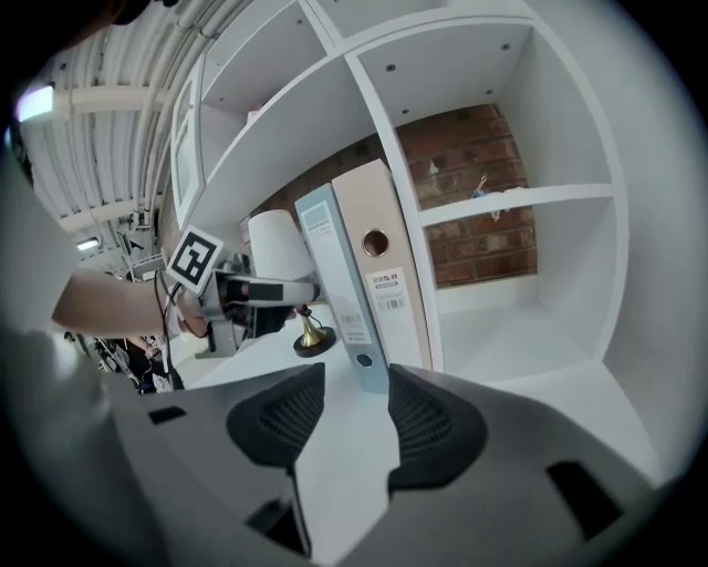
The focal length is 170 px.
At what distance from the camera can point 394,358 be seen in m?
0.213

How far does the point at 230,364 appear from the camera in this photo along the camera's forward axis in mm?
488

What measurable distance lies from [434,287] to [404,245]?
0.062m

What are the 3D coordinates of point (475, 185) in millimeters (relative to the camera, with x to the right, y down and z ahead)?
(304, -253, 342)

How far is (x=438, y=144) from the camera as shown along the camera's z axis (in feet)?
1.113

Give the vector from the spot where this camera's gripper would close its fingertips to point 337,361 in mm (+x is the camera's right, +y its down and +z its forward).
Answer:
(-39, 134, 272)

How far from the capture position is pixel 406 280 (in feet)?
0.579

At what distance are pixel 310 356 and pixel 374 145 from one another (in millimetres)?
621

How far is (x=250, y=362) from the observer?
474 millimetres

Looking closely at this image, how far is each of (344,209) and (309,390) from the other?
6.55 inches

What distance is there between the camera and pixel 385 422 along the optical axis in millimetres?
204

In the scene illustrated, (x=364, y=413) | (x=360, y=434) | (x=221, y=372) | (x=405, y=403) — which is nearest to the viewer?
(x=405, y=403)

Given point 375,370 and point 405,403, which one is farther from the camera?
point 375,370

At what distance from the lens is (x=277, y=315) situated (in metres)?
0.224

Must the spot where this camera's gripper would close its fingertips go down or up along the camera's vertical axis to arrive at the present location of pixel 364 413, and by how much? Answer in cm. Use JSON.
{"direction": "down", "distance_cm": 15.5}

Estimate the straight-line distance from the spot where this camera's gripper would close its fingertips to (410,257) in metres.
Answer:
0.123

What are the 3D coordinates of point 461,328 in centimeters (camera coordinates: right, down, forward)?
(23.3, 10.0, 33.1)

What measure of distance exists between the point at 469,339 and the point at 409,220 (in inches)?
10.95

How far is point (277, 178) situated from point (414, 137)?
1.345 ft

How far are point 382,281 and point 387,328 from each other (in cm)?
6.1

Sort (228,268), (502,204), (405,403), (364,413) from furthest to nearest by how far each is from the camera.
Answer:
(364,413) → (228,268) → (502,204) → (405,403)

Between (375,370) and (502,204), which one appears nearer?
(502,204)

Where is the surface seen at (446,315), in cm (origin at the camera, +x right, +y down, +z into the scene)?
(23.1, 8.1, 39.9)

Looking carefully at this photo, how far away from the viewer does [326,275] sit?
0.683 ft

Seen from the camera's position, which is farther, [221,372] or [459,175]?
[221,372]

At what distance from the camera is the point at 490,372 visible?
0.670 feet

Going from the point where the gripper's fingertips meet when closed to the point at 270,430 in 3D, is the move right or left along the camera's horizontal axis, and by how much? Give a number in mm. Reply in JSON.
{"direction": "left", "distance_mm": 27}
